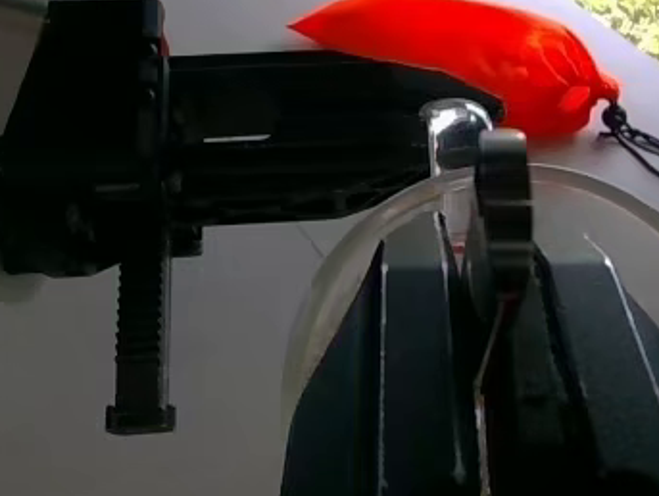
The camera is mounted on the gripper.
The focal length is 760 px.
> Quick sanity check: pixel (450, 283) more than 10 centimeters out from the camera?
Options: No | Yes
No
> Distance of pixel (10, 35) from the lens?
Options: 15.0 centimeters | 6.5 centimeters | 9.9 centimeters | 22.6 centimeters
9.9 centimeters
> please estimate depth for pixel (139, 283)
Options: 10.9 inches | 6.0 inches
6.0 inches
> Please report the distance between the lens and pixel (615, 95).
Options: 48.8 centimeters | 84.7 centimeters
48.8 centimeters
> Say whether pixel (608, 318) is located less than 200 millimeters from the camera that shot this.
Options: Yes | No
Yes
